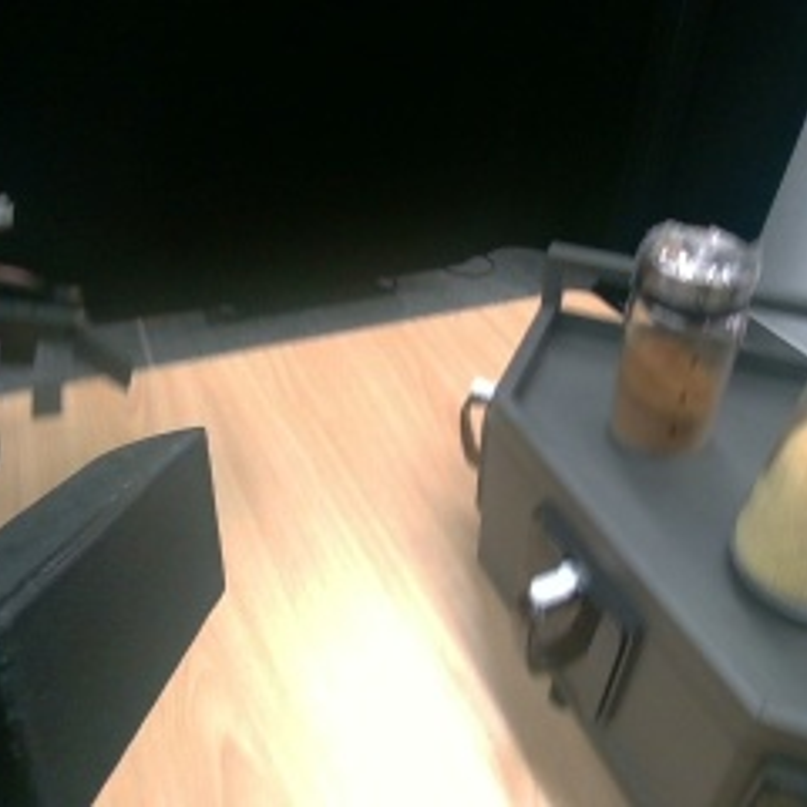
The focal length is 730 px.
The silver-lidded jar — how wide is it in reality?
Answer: 2.6 in
